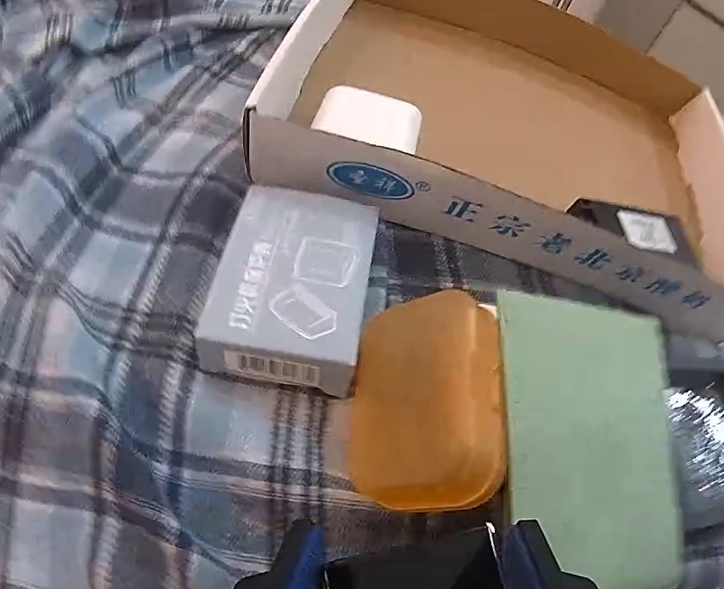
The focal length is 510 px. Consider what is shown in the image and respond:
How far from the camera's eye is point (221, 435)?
139 millimetres

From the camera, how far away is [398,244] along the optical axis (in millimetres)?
195

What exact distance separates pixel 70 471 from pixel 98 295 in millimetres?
63

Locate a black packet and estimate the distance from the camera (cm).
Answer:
(638, 228), 20.9 cm

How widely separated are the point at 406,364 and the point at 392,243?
69 millimetres

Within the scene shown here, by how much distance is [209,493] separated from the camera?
0.431 feet

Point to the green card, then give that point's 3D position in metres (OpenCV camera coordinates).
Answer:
[590,455], at (0.065, 0.045, 0.129)

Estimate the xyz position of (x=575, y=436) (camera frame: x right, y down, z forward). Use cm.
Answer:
(6.0, 3.9, 13.0)

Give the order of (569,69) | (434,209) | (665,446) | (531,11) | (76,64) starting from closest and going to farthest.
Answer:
1. (665,446)
2. (434,209)
3. (76,64)
4. (531,11)
5. (569,69)

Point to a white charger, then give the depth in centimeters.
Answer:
(366, 114), 19.1 centimeters

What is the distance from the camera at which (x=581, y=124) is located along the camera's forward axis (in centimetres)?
26.9

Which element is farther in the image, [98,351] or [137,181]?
[137,181]

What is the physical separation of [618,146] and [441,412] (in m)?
0.231

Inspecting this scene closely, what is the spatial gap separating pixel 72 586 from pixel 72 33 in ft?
0.855

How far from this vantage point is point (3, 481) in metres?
0.113

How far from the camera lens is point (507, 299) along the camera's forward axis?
143 millimetres

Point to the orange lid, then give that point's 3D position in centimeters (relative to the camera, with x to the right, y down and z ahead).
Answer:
(429, 413), at (1.7, 3.0, 12.4)

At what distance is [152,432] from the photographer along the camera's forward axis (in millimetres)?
137

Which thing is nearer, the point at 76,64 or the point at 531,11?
the point at 76,64

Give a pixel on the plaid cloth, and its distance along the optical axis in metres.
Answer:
(2, 339), 0.128 metres

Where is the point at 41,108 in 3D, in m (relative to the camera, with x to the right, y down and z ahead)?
(-0.157, -0.100, 0.201)

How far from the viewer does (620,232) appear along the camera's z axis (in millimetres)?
203
